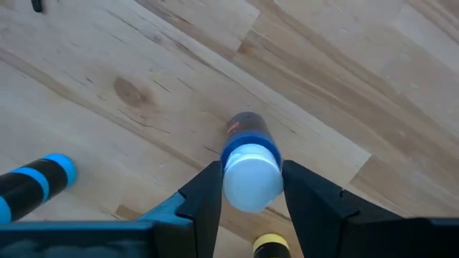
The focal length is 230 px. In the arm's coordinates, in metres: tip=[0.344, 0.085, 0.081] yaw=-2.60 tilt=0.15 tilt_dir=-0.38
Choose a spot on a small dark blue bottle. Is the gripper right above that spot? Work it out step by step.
Small dark blue bottle: at (247, 154)
Spot straight below the gripper: (256, 168)
Offset right in the picture ≈ -0.005 m
Offset up in the picture ≈ 0.010 m
Picture right, in the arm's axes = (cos(yaw), sin(yaw)) = (cos(-2.60), sin(-2.60)) = (-0.857, -0.516)
Picture up, in the arm's axes = (-sin(yaw), cos(yaw)) = (0.516, -0.857)
Move = offset right × picture right + offset up × picture up = -0.005 × (-0.857, -0.516) + 0.010 × (0.516, -0.857) = (0.009, -0.006) m
Target = tip + move = (0.344, 0.085) + (0.009, -0.006) = (0.353, 0.079) m
Length of the move = √(0.009² + (-0.006)²) = 0.011 m
Lined up (within 0.02 m)? 0.011 < 0.02, so yes
